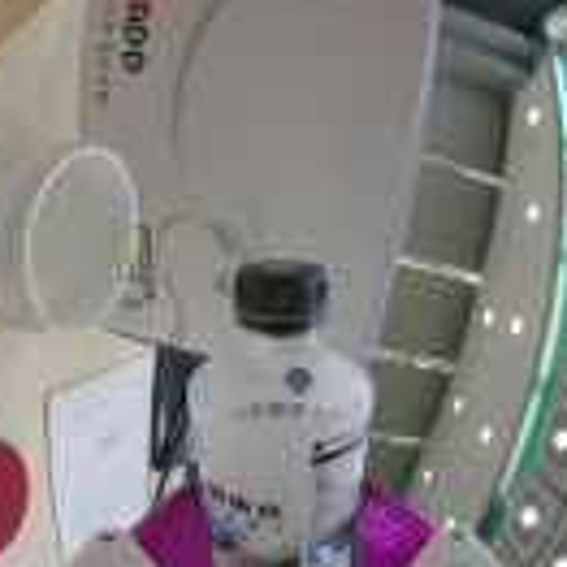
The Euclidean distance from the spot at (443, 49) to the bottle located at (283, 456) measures 4.73 m.
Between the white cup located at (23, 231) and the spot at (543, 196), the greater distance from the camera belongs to the spot at (543, 196).
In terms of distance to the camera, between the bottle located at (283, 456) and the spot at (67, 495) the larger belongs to the spot at (67, 495).
